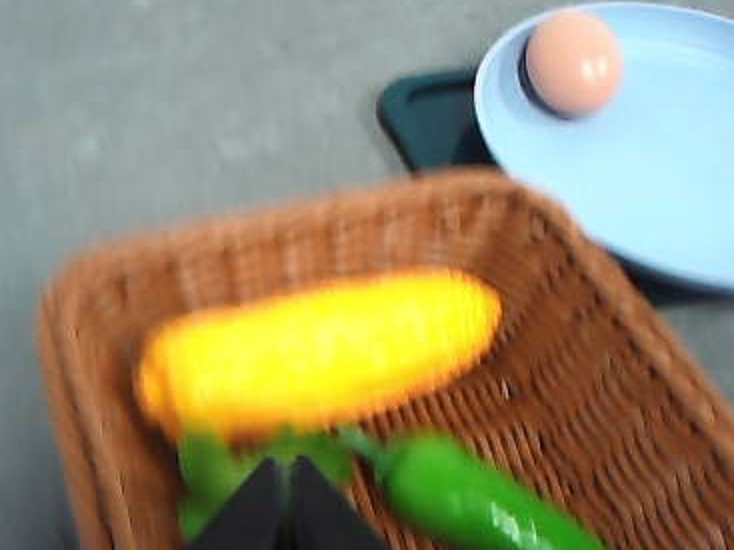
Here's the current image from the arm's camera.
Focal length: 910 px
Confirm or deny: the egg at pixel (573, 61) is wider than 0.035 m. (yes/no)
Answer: Yes
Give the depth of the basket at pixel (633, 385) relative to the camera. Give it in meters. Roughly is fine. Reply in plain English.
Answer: Somewhere near 0.31 m.
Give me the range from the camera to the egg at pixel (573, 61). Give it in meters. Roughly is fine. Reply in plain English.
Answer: 0.45 m from the camera.
